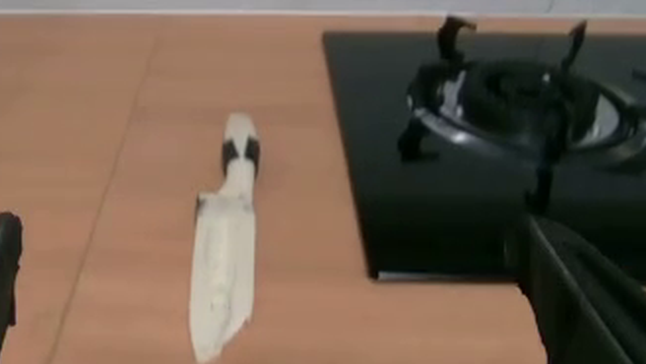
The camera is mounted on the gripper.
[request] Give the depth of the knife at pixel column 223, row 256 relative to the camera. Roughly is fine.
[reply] 41cm
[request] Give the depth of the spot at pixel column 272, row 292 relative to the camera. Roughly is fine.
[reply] 41cm
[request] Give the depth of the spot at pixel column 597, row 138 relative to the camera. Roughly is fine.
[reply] 58cm
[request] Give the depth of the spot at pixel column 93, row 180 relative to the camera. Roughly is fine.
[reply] 49cm
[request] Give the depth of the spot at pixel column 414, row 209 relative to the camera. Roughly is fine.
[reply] 48cm
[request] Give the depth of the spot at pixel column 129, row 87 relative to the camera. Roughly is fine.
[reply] 60cm
